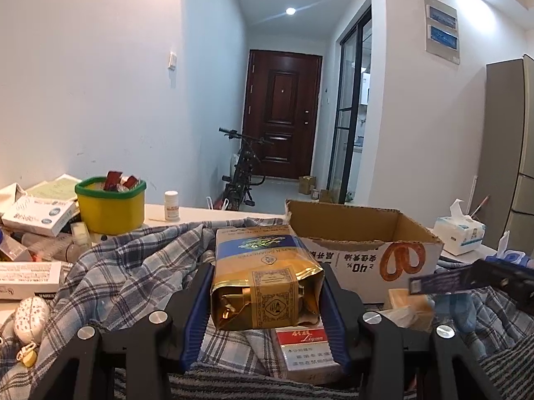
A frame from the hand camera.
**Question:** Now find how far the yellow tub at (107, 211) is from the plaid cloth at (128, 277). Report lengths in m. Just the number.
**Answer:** 0.167

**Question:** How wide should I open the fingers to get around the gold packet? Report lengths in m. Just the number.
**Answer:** 0.045

